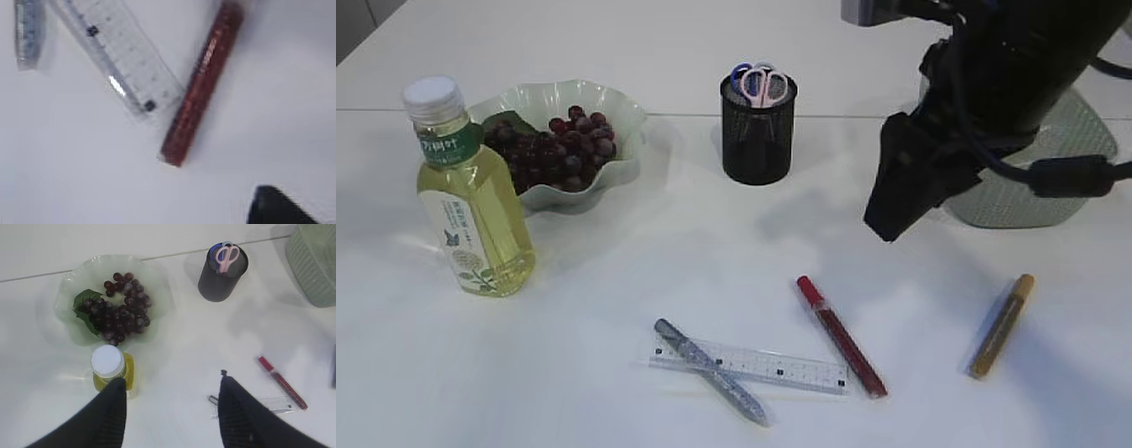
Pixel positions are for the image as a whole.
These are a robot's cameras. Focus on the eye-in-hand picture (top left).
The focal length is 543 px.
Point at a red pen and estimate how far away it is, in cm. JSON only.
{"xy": [212, 61], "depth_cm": 28.1}
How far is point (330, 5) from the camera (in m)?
0.278
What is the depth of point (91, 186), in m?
0.311
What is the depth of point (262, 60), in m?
0.286
